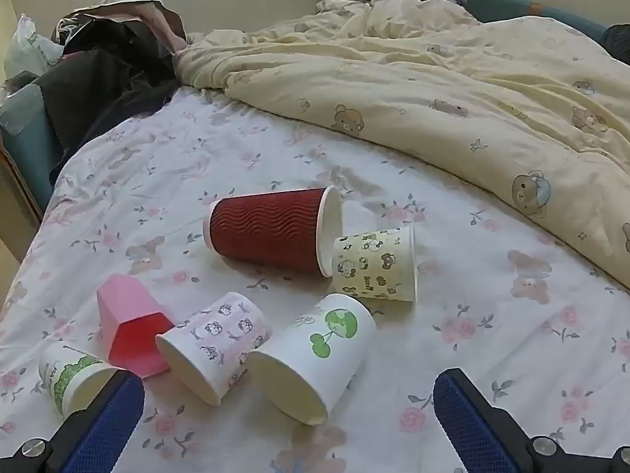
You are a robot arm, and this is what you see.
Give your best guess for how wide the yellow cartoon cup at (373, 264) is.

6.9 centimeters.

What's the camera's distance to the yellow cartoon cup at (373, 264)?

28.2 centimeters.

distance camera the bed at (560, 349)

22.7 centimeters.

